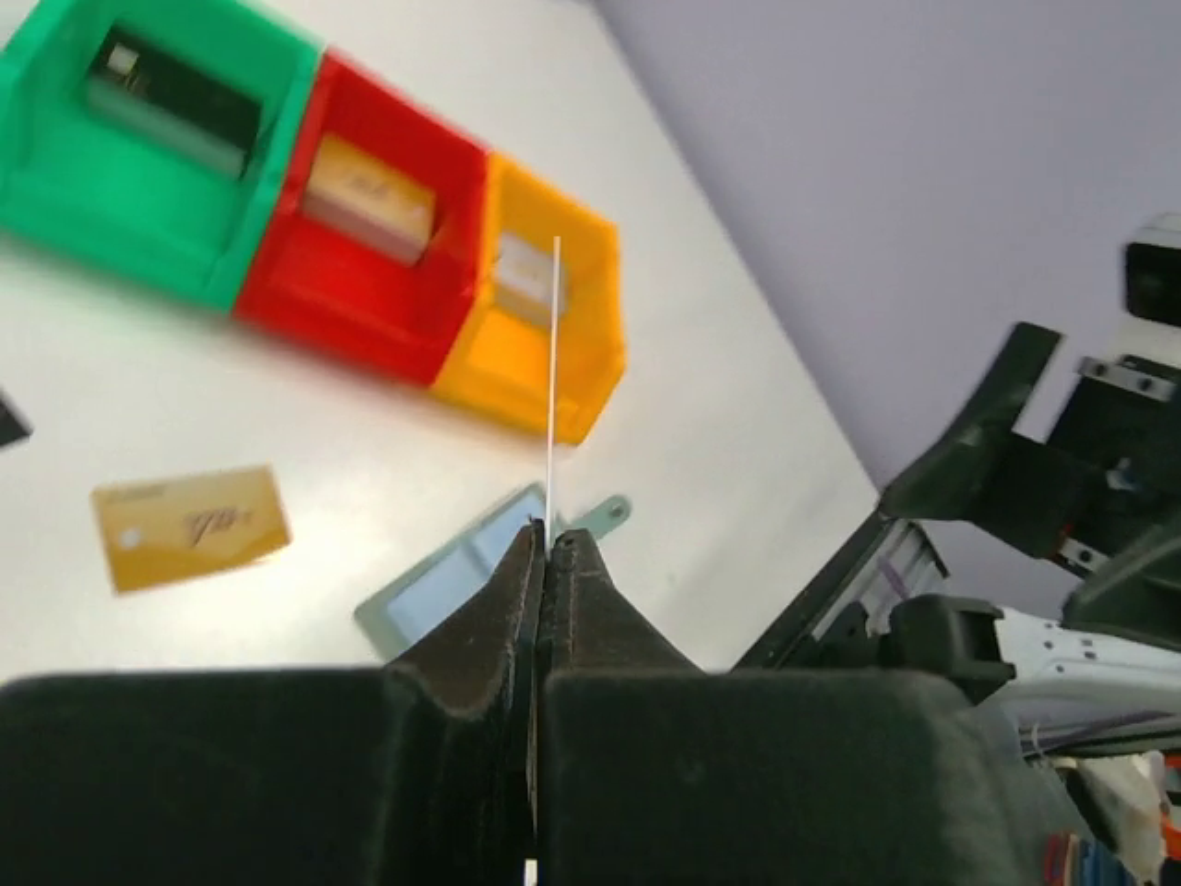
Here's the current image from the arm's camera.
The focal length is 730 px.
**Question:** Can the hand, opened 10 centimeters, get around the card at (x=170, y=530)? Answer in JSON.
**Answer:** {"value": true}

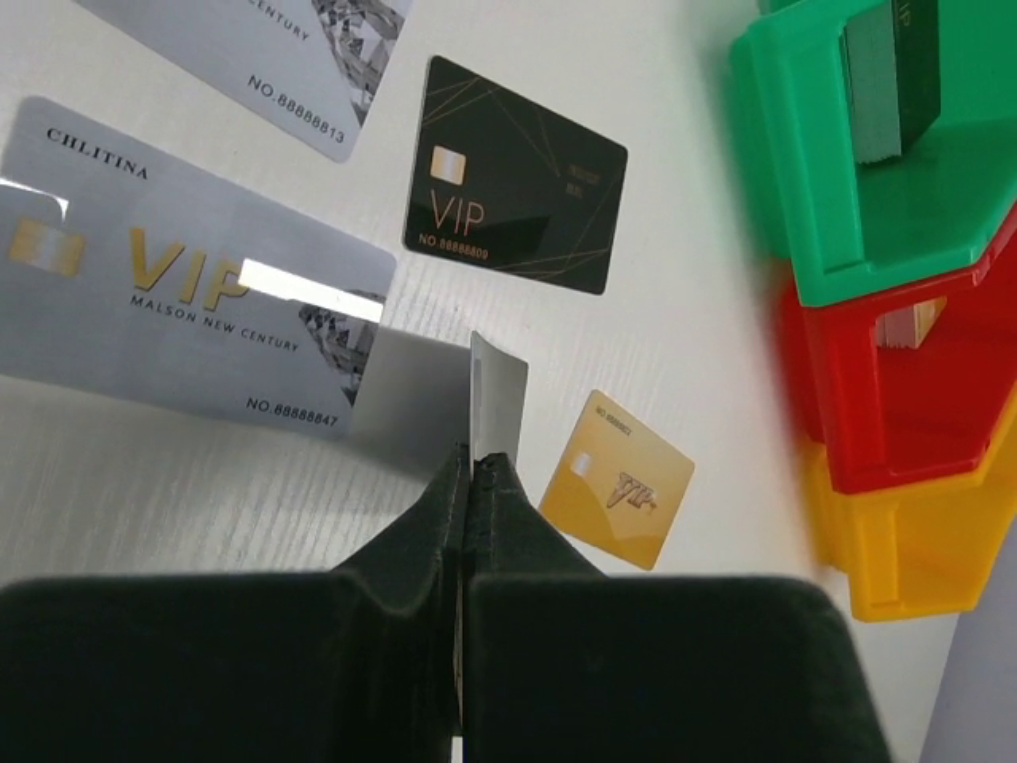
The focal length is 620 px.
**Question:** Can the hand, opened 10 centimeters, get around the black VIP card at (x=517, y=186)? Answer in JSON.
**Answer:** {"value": true}

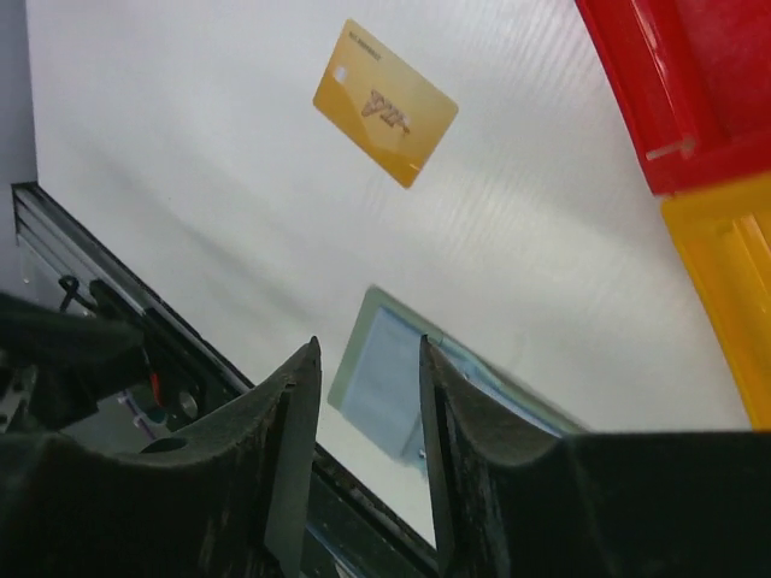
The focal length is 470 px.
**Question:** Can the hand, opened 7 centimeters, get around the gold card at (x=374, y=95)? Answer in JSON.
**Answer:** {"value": true}

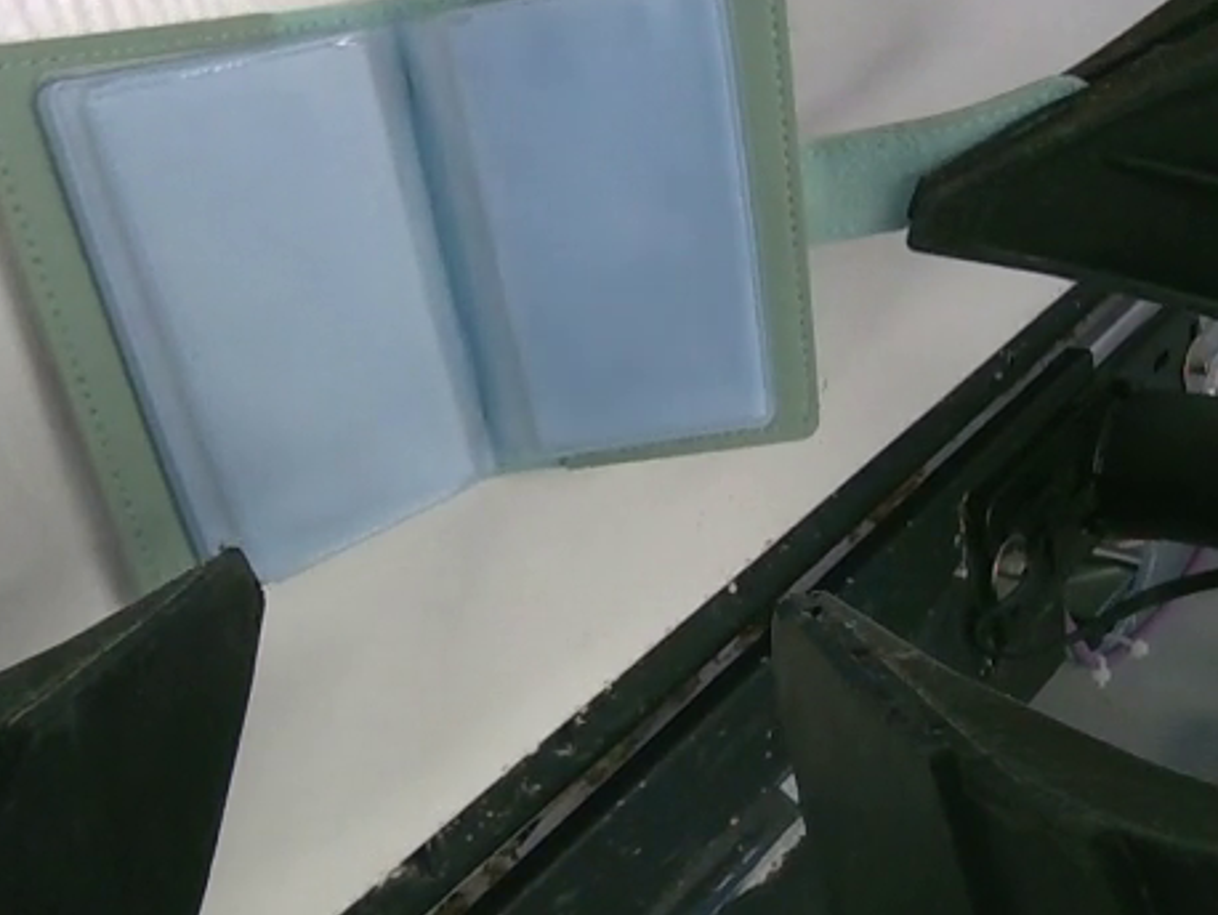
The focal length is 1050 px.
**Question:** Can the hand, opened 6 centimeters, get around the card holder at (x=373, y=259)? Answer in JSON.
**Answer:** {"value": false}

